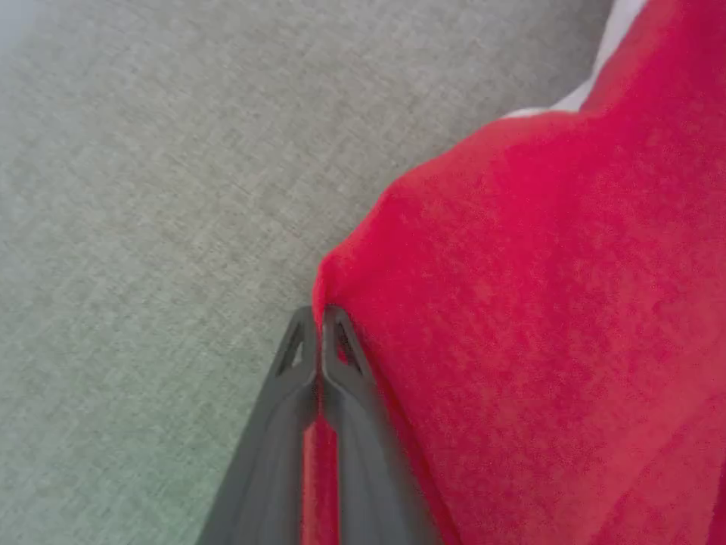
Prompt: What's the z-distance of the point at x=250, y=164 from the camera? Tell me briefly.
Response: Depth: 10.6 centimetres.

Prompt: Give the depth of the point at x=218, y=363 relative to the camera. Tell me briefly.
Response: Depth: 9.1 centimetres.

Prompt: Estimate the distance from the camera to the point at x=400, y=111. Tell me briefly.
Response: That's 11.0 centimetres.

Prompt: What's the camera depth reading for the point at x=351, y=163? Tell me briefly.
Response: Maybe 10.7 centimetres.

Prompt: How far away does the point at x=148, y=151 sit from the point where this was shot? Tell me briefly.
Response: Maybe 10.3 centimetres.

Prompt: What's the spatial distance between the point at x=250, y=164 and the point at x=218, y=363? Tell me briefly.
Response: It's about 5.6 centimetres.

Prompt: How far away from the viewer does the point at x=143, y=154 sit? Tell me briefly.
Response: 10.3 centimetres.

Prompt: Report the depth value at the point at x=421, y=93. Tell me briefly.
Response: The camera is 11.2 centimetres from the point at x=421, y=93.

